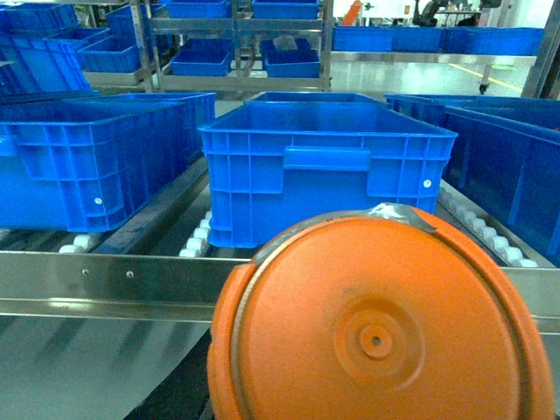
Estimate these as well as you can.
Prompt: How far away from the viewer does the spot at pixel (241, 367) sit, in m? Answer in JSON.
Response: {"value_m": 0.073}

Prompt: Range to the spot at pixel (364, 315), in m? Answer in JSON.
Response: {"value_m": 0.077}

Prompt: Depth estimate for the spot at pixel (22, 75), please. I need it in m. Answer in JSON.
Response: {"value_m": 0.959}

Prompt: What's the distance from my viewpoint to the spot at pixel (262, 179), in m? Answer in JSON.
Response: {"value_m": 0.447}

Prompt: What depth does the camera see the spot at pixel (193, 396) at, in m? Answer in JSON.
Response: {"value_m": 0.071}

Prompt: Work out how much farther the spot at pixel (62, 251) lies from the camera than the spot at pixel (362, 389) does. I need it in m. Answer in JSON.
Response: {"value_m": 0.409}

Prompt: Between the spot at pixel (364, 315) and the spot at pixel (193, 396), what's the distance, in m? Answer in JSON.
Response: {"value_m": 0.039}

